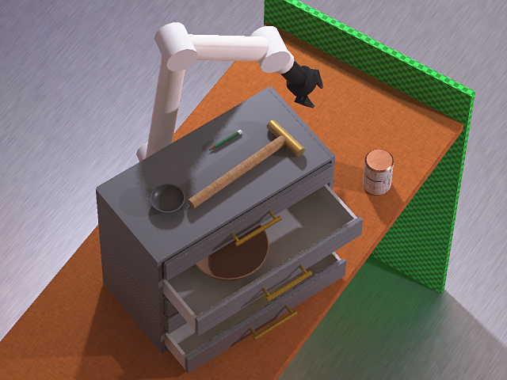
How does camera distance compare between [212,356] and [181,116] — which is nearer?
[212,356]

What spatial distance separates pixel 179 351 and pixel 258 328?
0.222 m

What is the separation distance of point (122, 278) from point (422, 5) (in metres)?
2.129

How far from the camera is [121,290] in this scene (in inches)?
218.65

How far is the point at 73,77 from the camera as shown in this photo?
278.78 inches

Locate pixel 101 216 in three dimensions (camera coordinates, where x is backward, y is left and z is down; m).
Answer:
(-5.382, 0.364, 0.064)

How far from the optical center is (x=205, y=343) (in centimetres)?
548.2

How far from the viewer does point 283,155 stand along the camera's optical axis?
5.374 metres

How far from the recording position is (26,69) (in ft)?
23.287

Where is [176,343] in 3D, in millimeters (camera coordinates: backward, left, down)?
(-5481, 189, 376)

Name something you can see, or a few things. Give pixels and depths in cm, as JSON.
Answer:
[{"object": "bowl", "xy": [167, 198], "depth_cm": 529.5}, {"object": "can", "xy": [378, 172], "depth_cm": 572.9}]

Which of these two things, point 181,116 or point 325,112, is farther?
point 181,116

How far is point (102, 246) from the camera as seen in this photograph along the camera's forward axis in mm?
5502

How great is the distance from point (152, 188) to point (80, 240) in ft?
4.784

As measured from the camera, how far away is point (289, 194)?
5.341 m

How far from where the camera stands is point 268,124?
17.708 feet

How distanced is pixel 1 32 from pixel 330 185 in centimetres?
203.8

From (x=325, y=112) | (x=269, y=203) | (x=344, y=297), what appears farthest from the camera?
(x=344, y=297)
